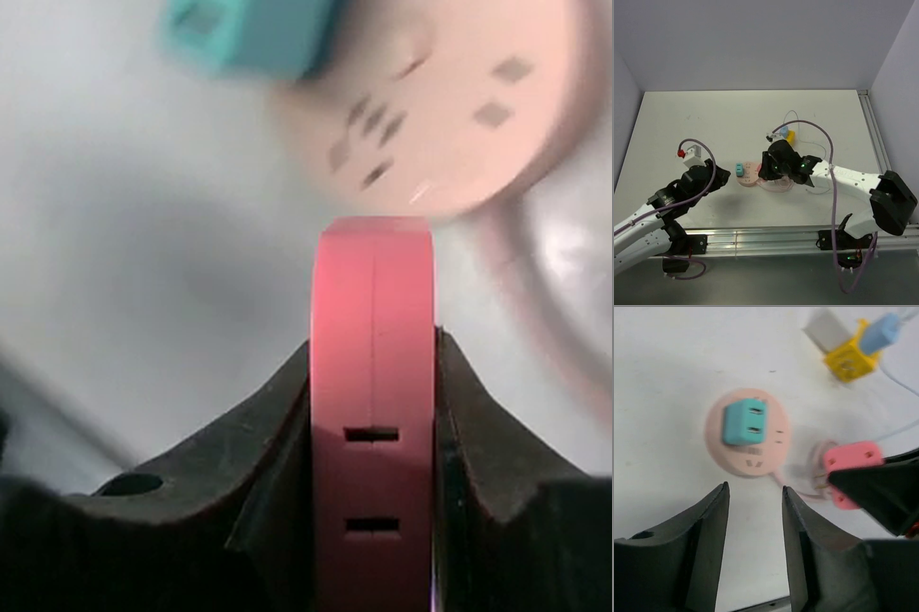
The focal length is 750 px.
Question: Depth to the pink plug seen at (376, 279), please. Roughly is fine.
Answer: 98 mm

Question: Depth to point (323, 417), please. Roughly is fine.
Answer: 99 mm

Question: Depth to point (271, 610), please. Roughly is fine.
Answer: 89 mm

